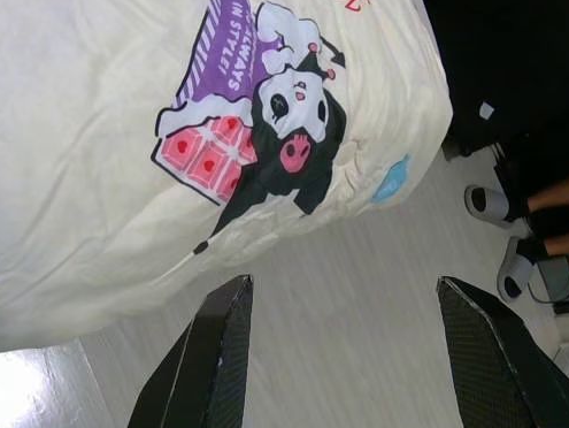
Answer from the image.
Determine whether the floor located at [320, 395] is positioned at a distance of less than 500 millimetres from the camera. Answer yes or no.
No
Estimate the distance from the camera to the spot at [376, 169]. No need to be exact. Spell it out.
Five hundred nine millimetres
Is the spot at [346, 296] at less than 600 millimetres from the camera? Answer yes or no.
No
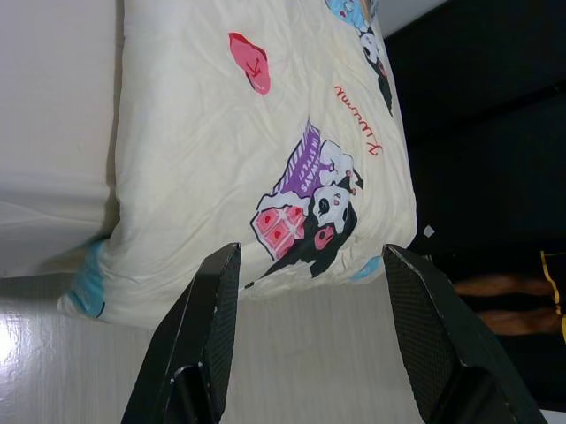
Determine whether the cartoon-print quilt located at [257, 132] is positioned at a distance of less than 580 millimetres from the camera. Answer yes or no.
Yes
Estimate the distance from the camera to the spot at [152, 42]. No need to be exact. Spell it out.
Three hundred six millimetres
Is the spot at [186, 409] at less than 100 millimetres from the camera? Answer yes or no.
Yes
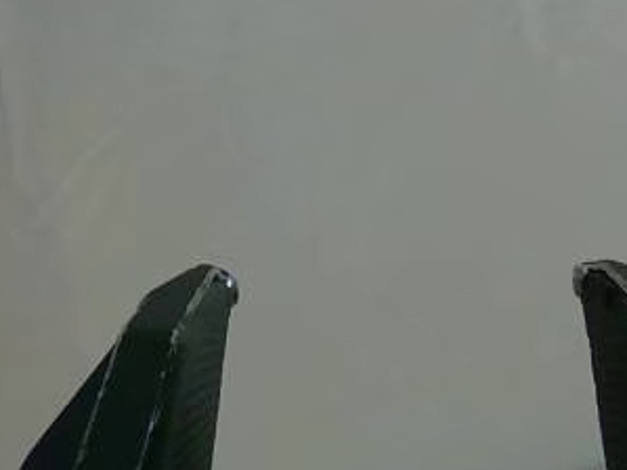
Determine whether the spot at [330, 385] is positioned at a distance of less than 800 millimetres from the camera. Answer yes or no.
Yes
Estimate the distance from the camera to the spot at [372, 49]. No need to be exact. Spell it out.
Four hundred twenty-five millimetres
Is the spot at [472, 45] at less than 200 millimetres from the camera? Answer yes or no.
No
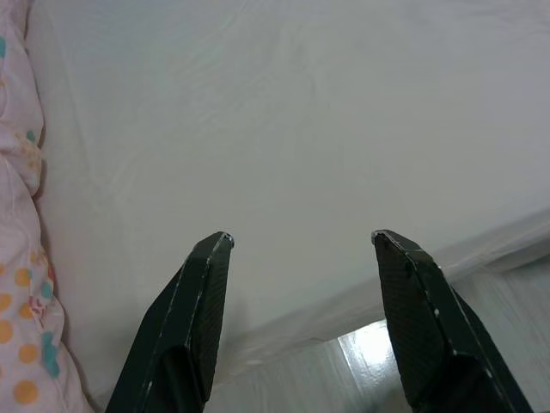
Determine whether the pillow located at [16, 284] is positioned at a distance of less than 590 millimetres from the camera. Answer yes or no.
Yes
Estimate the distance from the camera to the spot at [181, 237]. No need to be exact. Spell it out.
Three hundred twenty-eight millimetres
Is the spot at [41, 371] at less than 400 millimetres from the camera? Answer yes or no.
Yes
